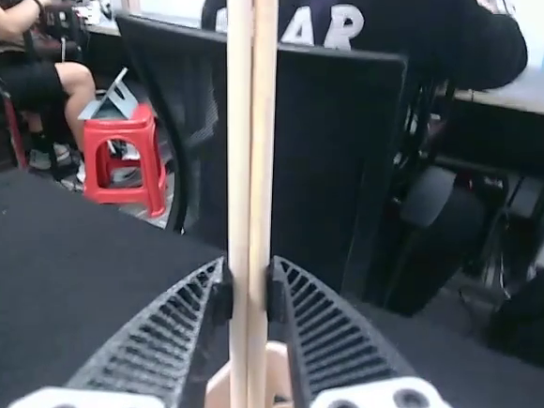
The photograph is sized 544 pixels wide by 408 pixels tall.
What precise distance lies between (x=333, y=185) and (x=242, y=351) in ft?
1.736

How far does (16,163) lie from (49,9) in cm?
67.8

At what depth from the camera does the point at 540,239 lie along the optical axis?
146.6cm

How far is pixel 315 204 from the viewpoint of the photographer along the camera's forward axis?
68.8cm

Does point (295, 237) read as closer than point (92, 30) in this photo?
Yes

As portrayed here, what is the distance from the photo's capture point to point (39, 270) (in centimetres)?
46.3

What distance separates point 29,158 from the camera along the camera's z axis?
6.283ft

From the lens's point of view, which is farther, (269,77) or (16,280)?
(16,280)

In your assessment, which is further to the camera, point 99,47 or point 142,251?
point 99,47

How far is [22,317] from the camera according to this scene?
16.04 inches

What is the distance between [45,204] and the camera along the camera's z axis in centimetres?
56.9

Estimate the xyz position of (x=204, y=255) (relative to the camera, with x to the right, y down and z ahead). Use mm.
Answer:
(-79, 60, 494)

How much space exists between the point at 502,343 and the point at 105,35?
2.067 m

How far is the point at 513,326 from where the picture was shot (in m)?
1.146

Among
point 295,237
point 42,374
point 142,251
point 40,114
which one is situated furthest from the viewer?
point 40,114

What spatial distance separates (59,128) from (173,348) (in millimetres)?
2035

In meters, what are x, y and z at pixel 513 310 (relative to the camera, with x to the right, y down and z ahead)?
(0.678, 0.300, 1.167)

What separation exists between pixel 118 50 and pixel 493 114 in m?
1.674

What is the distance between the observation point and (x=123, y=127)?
1582mm

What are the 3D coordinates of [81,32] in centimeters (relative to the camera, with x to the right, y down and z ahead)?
(-87.9, -79.2, 199.4)

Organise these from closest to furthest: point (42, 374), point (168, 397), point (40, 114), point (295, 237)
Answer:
point (168, 397)
point (42, 374)
point (295, 237)
point (40, 114)

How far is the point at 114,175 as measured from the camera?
182.0 centimetres

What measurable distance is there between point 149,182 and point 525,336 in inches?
53.46
